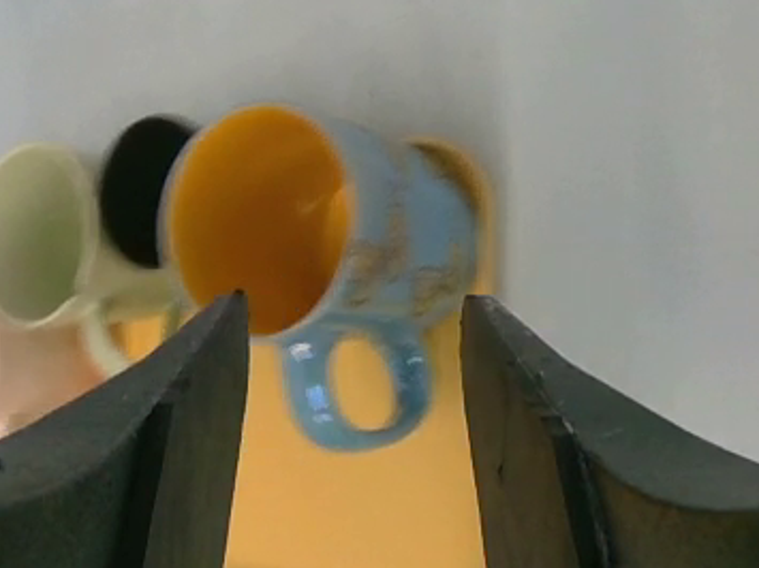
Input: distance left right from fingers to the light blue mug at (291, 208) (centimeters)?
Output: 2.9 left
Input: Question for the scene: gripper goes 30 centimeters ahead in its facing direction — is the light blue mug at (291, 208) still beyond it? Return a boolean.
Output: False
